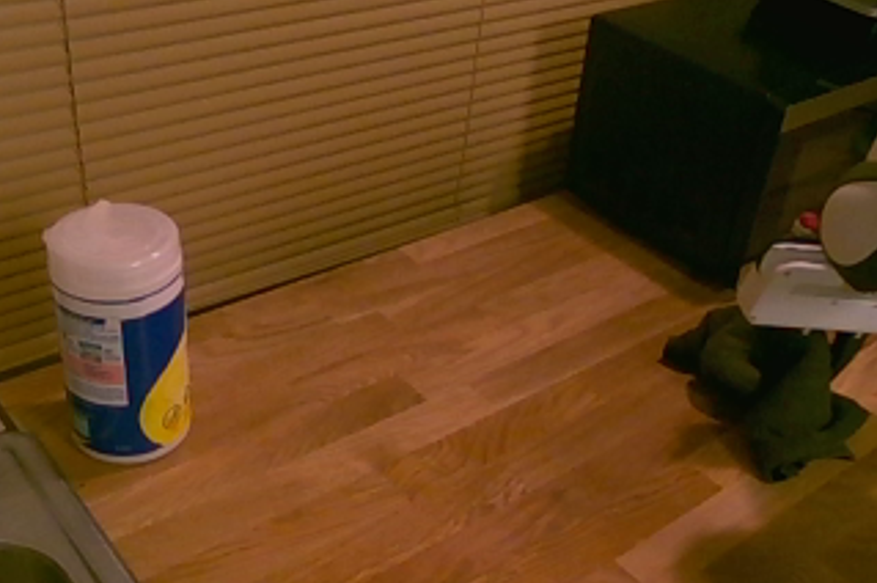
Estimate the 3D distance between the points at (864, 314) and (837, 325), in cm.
2.6
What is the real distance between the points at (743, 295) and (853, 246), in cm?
20.0
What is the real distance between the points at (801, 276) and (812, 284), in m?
0.020
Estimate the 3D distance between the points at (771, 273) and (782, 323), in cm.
6.0
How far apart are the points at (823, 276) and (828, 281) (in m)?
0.010
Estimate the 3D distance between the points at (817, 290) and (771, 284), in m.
0.048
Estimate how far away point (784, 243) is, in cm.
95.9
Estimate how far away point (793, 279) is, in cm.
96.7
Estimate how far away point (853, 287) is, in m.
0.829
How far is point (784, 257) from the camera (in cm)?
96.7
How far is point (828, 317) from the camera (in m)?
1.003
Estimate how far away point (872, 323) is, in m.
1.014
